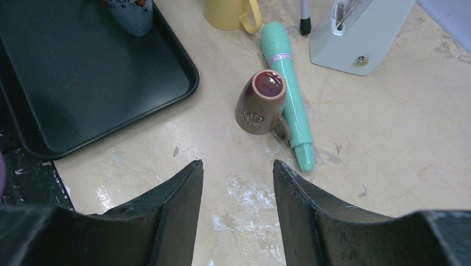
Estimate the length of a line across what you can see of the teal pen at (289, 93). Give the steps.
Physical size: about 23.0 cm
Edges: (269, 23), (312, 169)
Size in the image = sqrt((312 - 269)^2 + (169 - 23)^2) = 152 px
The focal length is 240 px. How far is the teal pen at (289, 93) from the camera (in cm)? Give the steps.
Distance = focal length * physical size / size in the image = 240 * 23.0 / 152 = 36.3 cm
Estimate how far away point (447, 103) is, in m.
0.41
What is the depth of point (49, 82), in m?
0.35
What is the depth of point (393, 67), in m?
0.42
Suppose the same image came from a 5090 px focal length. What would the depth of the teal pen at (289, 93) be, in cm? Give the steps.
Distance = focal length * physical size / size in the image = 5090 * 23.0 / 152 = 770.2 cm
